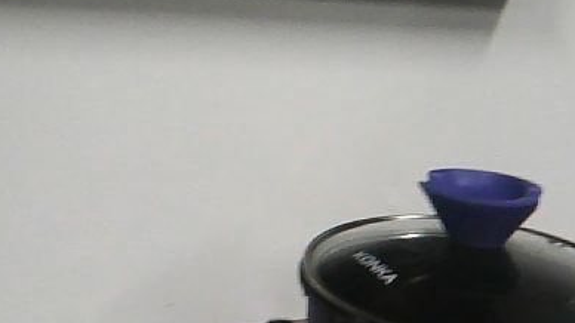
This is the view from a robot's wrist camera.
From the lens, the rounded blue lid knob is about 0.33 m away.
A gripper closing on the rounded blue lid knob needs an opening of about 0.04 m.
